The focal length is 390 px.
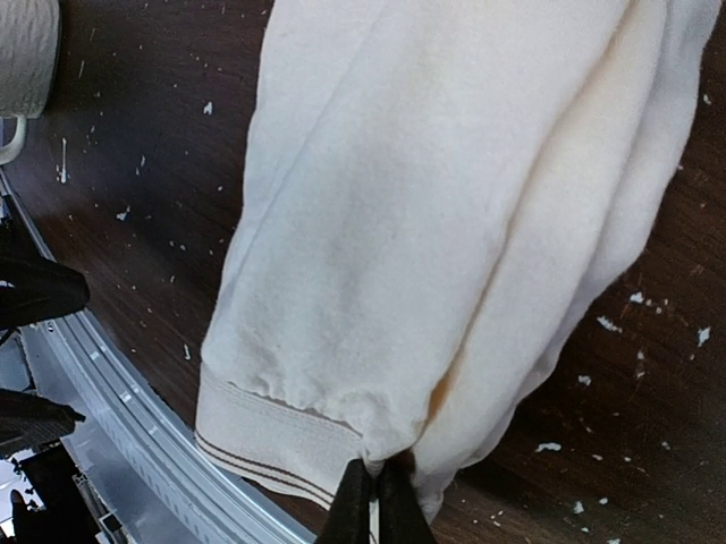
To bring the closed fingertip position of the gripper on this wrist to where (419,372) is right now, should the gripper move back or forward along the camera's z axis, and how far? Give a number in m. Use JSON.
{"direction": "back", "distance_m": 0.021}

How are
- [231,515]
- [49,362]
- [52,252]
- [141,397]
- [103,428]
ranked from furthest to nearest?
[49,362] → [103,428] → [52,252] → [141,397] → [231,515]

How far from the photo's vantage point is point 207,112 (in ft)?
0.37

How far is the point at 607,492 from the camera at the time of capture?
76 mm

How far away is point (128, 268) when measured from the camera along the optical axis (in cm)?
16.6

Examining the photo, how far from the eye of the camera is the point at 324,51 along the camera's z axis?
7.1 cm

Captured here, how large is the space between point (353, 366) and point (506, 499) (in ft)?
0.21

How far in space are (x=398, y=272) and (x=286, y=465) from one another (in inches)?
2.77

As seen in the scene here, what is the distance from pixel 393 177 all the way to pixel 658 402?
0.251 ft

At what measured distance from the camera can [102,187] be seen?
0.546 ft

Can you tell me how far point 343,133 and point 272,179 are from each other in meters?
0.03

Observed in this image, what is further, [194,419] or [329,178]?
[194,419]

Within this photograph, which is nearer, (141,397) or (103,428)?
(141,397)

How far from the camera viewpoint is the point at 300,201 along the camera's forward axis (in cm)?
6.9

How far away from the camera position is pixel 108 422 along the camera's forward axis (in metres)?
0.26

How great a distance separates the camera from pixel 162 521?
27.2cm

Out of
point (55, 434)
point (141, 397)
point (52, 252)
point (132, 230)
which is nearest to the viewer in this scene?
point (55, 434)

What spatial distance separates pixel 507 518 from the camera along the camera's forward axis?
0.306 feet

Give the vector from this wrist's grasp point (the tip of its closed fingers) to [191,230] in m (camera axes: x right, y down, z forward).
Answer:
(-0.067, -0.069, 0.039)

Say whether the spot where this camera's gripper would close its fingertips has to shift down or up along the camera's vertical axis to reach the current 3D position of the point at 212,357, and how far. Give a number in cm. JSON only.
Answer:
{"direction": "up", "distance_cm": 3.3}

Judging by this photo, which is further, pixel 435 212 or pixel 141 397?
pixel 141 397

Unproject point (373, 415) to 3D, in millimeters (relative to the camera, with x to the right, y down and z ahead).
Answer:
(1, 32, 81)

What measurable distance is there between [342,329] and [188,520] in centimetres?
25.9

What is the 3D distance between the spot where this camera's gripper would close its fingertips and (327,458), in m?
0.01

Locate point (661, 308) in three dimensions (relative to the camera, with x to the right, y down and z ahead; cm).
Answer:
(6.0, 0.8, 6.3)

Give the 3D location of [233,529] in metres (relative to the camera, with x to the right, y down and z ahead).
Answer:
(-0.081, 0.157, 0.186)

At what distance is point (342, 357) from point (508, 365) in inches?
1.37
